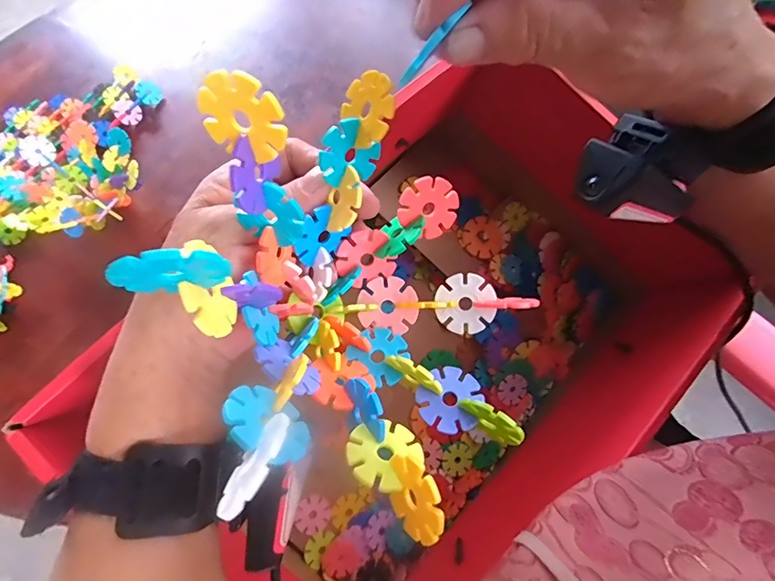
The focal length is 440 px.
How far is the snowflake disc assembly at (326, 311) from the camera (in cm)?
17.9
